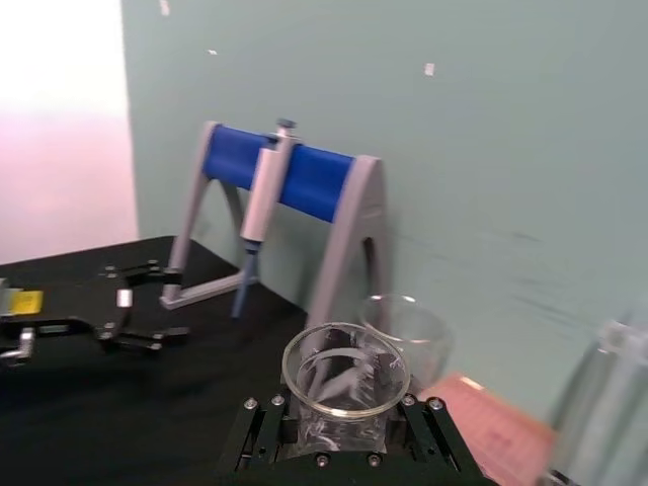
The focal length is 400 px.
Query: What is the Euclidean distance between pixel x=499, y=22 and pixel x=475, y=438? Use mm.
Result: That's roughly 372 millimeters.
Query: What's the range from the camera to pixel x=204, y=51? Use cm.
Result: 69 centimeters.
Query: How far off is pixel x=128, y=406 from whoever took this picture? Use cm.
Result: Maybe 41 centimeters.
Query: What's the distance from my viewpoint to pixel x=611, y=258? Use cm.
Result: About 33 centimeters.
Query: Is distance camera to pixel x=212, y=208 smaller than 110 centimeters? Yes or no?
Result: Yes.
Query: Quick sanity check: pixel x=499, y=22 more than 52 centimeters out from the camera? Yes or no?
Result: No.
